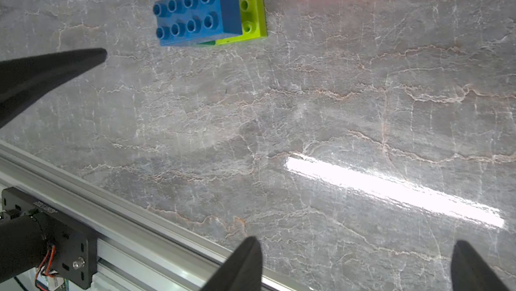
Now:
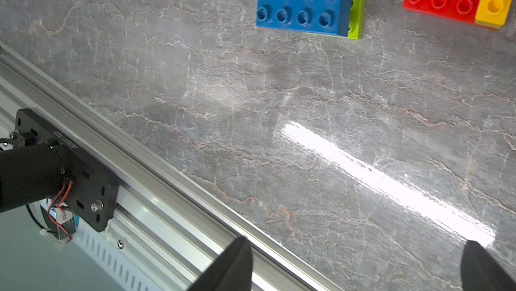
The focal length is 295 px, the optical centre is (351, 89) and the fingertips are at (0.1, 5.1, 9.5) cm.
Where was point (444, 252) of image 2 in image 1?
[382, 220]
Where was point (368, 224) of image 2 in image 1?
[311, 212]
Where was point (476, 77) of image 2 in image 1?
[368, 42]
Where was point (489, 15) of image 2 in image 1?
out of view
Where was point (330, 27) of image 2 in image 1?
[215, 28]
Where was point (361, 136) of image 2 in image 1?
[287, 128]
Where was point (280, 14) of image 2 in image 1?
[174, 28]
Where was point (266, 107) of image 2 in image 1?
[204, 124]
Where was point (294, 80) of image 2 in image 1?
[222, 92]
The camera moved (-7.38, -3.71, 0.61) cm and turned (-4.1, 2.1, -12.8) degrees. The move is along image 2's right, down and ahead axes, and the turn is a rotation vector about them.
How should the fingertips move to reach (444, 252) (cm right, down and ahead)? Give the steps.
In image 1: (382, 220)
Lens distortion: small
Without the rotation = (382, 220) rotated by (4.1, -2.1, 12.8) degrees = (344, 198)
Shift in x = 344 − 444 = -100 px
Pixels from centre = 344 − 351 = -7 px
Depth = (focal length × move right − pixels from centre × move ahead) ÷ shift = (295 × (-7.38) − (-7) × 0.61) ÷ (-100) = (-2177.1 − (-4.27)) ÷ (-100) = -2172.83 ÷ (-100) = 21.7 cm
Right of the camera ≈ 6.8 cm
Down from the camera ≈ 11.1 cm
Offset = (right, down, depth) − fingertips = (6.8, 11.1, 21.7) − (0.1, 5.1, 9.5) = (6.7, 6.0, 12.2) cm
Between the fingers? no
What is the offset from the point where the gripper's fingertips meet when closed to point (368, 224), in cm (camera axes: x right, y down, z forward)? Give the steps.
In image 1: (311, 212)
Lens distortion: small
Without the rotation = (311, 212) rotated by (4.1, -2.1, 12.8) degrees = (278, 176)
Shift in x = 278 − 368 = -90 px
Pixels from centre = 278 − 351 = -73 px
Depth = (focal length × move right − pixels from centre × move ahead) ÷ shift = (295 × (-7.38) − (-73) × 0.61) ÷ (-90) = (-2177.1 − (-44.53)) ÷ (-90) = -2132.57 ÷ (-90) = 23.7 cm
Right of the camera ≈ 1.3 cm
Down from the camera ≈ 10.2 cm
Offset = (right, down, depth) − fingertips = (1.3, 10.2, 23.7) − (0.1, 5.1, 9.5) = (1.2, 5.1, 14.2) cm
Between the fingers? no
